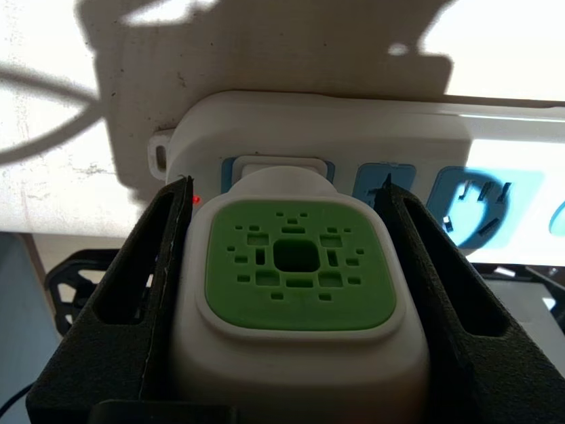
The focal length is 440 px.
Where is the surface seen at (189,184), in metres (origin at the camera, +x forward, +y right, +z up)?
(0.111, -0.024, 0.007)

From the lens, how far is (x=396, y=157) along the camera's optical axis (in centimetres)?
14.3

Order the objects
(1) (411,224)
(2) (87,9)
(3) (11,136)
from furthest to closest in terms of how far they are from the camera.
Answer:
(3) (11,136), (2) (87,9), (1) (411,224)

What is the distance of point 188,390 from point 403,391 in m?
0.035

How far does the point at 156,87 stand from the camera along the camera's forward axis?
0.488ft

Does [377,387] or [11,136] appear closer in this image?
[377,387]

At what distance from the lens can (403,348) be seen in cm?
7.6

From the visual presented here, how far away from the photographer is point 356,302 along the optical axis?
78 millimetres

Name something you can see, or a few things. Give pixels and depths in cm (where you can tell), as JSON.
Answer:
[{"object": "tiny red light", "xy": [197, 199]}, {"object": "power strip", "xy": [422, 136], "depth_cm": 14.2}]

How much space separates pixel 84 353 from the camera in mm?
69

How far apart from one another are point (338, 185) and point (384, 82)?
3.9 centimetres

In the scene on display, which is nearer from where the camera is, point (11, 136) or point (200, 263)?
point (200, 263)

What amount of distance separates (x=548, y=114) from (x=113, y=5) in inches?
5.81

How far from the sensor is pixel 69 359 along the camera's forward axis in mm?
67

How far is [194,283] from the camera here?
8.0 cm

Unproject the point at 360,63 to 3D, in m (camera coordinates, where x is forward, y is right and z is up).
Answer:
(0.146, 0.025, 0.049)

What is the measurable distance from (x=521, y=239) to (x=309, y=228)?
119 millimetres

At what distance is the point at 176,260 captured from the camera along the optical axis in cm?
9.0
